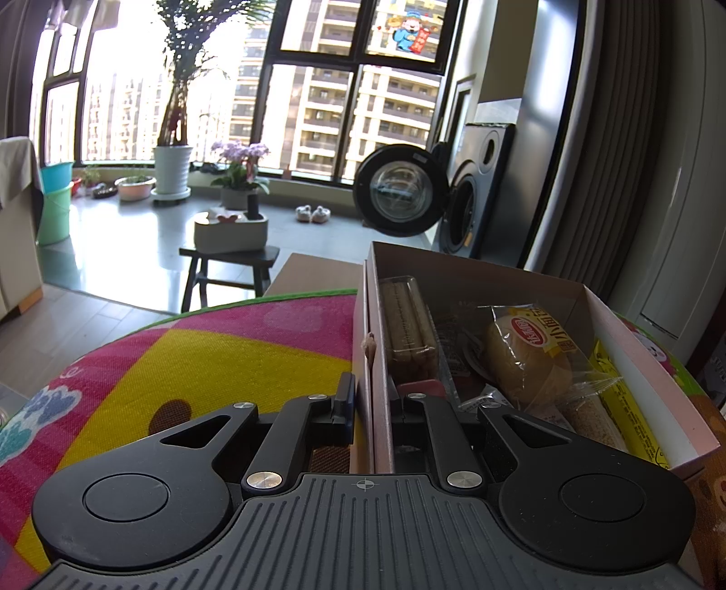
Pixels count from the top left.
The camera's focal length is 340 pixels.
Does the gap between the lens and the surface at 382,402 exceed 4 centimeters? yes
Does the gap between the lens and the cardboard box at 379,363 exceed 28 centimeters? no
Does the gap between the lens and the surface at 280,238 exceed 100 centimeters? yes
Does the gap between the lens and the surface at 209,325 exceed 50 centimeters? no
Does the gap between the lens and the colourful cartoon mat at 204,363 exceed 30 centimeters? no
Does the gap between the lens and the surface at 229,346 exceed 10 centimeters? yes
